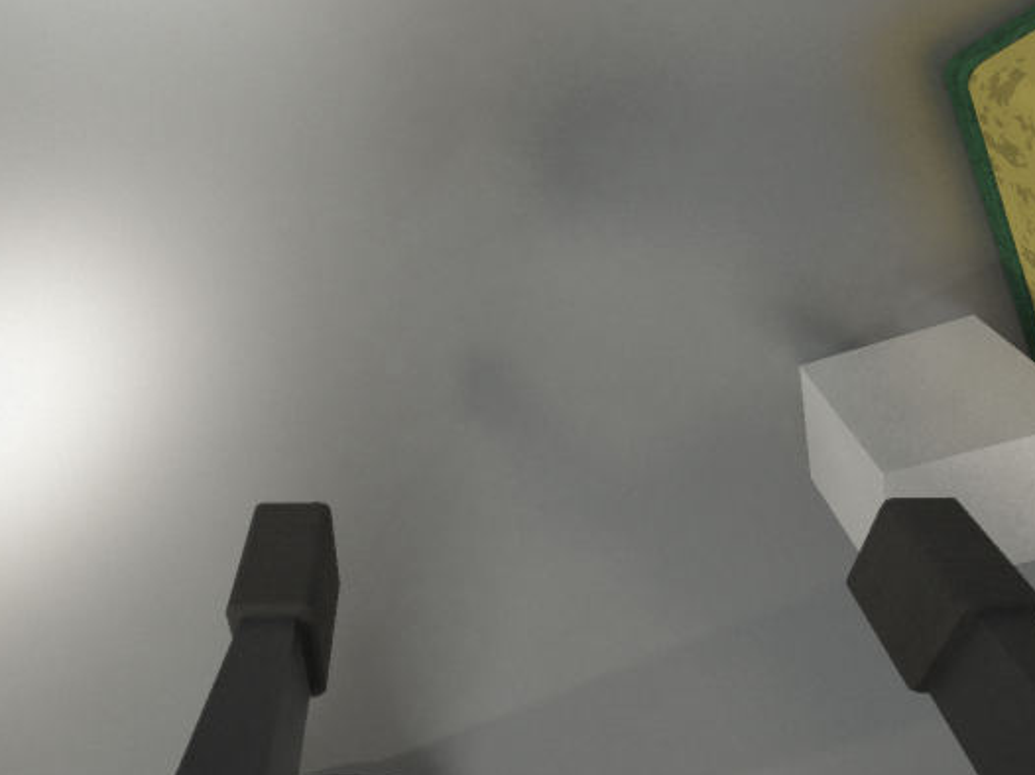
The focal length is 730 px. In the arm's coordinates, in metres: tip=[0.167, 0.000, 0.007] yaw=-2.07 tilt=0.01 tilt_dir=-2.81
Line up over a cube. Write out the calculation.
Cube: pixel (941, 433)
Going straight down, the gripper lands at: (524, 264)
Gap right in the image: about 0.076 m
Gap up in the image: about -0.021 m
Image right, in the arm's axes = (cos(yaw), sin(yaw)) = (cos(-2.07), sin(-2.07)) = (-0.479, -0.878)
Image up, in the arm's axes = (-sin(yaw), cos(yaw)) = (0.878, -0.479)
Move = gap right * image right + gap up * image up = 0.076 * (-0.479, -0.878) + (-0.021) * (0.878, -0.479) = (-0.055, -0.057) m
Target = tip + move = (0.167, 0.000) + (-0.055, -0.057) = (0.112, -0.057) m
Length of the move = sqrt((-0.055)^2 + (-0.057)^2) = 0.079 m
Lined up already (within 0.02 m)? 0.079 >= 0.02, so no
